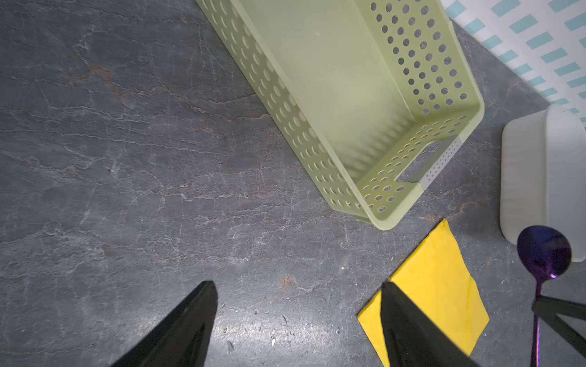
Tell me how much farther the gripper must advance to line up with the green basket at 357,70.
Still 24.4cm.

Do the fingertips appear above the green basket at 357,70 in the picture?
No.

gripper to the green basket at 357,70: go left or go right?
Right, no doubt.

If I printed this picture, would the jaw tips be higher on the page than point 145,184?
No.

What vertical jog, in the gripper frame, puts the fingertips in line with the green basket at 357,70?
Shift 8.4cm up.

